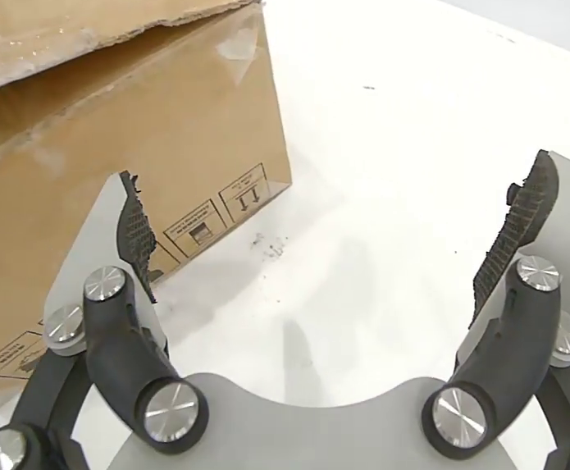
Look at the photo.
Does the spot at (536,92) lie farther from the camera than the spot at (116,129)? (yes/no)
Yes
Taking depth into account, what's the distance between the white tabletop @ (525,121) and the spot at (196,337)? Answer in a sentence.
They're about 29.1 centimetres apart.
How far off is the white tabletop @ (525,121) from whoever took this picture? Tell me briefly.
Close to 28.7 centimetres.
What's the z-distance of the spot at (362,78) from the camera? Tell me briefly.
33.0 centimetres or so.
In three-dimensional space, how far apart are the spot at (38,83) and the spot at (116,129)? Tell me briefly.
About 3.2 centimetres, straight-line.
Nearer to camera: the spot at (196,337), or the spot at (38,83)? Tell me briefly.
The spot at (38,83), I think.
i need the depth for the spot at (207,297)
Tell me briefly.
About 28.1 centimetres from the camera.
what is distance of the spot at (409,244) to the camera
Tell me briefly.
Around 27.2 centimetres.
